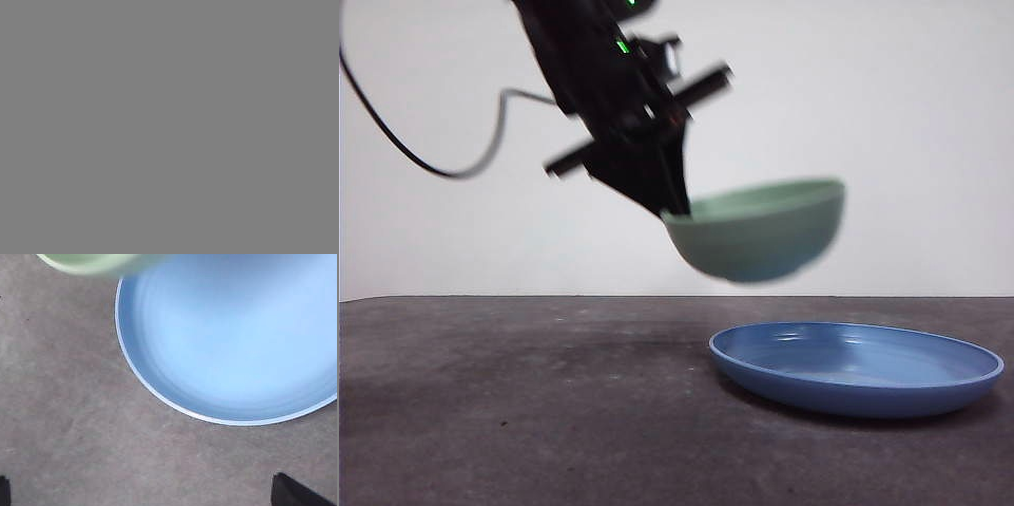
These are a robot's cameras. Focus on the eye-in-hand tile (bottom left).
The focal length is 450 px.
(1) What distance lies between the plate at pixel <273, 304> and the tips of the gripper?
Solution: Approximately 0.249m.
